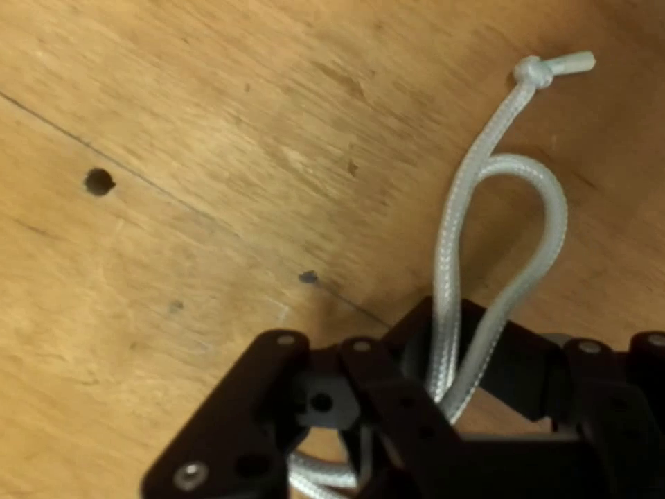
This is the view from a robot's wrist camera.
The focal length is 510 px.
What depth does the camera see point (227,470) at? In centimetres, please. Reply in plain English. In camera coordinates, point (227,470) has a depth of 8.6cm.
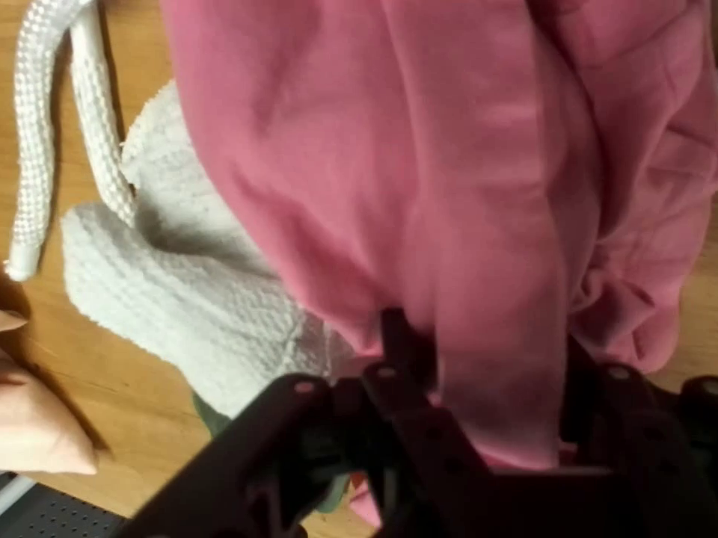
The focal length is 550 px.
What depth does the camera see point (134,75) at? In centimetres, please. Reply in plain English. In camera coordinates, point (134,75) has a depth of 22.5cm.
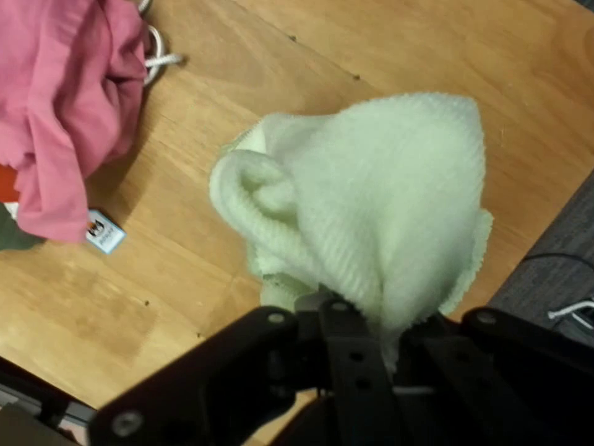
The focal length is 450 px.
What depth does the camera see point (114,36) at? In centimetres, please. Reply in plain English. In camera coordinates, point (114,36) has a depth of 37.8cm.
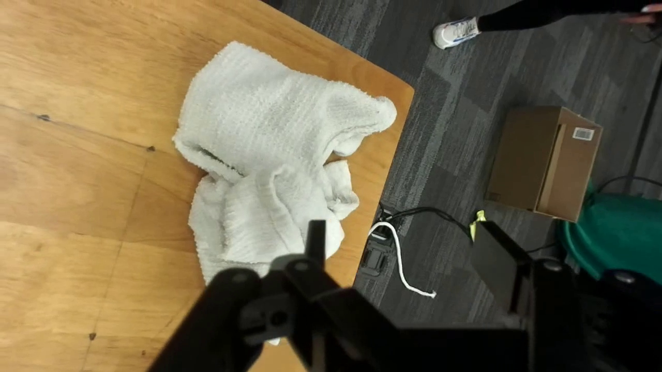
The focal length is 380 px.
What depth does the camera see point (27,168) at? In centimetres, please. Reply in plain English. In camera coordinates, point (27,168) has a depth of 26.1cm.
